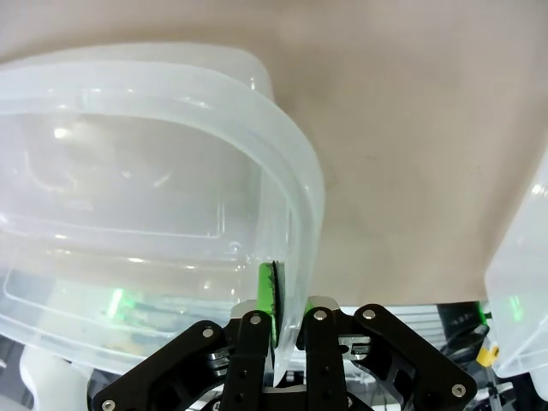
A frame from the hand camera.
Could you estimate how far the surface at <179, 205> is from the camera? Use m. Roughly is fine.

0.21 metres.

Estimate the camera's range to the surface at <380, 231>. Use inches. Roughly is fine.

9 inches.

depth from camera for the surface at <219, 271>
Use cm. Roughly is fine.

25 centimetres.

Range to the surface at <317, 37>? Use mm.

139 millimetres.

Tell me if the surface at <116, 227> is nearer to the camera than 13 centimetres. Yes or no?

No.

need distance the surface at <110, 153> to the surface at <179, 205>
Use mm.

60 millimetres.

